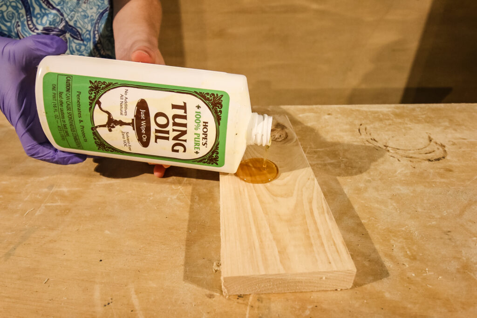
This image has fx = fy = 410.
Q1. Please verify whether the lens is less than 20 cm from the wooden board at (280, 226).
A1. no

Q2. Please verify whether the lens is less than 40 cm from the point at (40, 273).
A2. yes

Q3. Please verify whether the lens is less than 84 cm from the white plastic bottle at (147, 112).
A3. yes

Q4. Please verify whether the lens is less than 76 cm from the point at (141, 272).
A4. yes

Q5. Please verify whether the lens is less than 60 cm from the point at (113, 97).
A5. yes

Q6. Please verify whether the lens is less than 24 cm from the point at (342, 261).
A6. no

